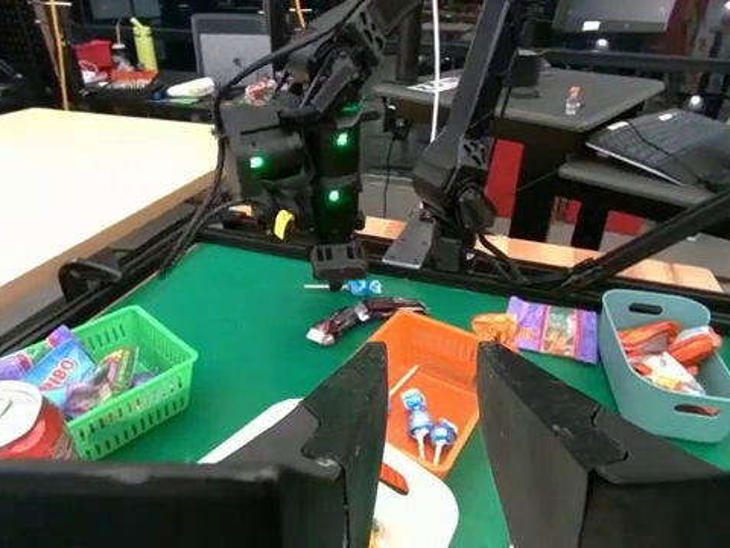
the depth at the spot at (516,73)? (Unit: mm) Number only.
1033
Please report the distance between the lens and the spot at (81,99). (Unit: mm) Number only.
1970
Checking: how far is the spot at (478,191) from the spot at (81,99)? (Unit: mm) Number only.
1984
